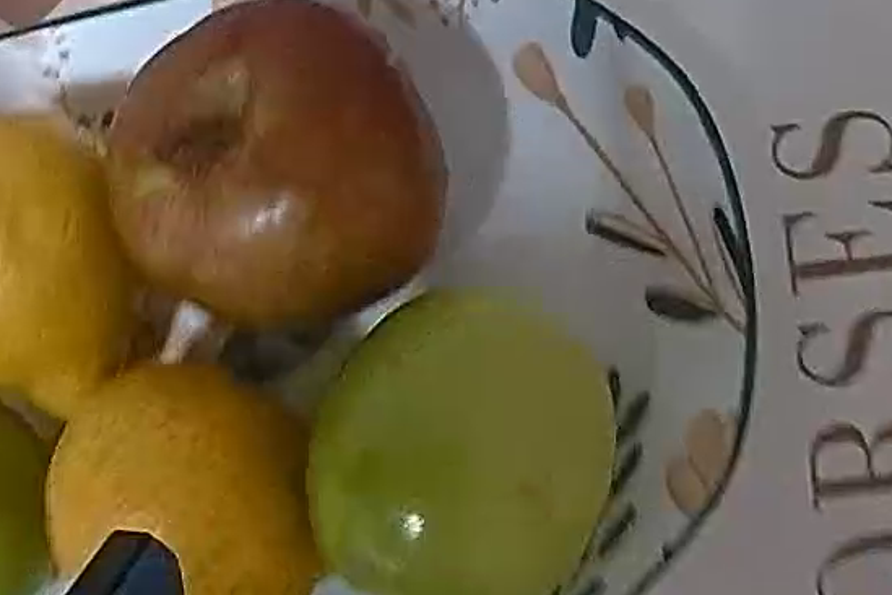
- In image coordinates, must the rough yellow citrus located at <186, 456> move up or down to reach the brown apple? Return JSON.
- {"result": "up"}
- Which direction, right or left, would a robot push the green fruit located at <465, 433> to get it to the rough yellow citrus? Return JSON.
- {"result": "left"}
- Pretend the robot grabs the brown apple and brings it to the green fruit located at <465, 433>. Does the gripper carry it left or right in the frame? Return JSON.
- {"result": "right"}
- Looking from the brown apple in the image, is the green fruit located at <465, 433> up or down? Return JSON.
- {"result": "down"}
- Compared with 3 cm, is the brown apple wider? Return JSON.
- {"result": true}
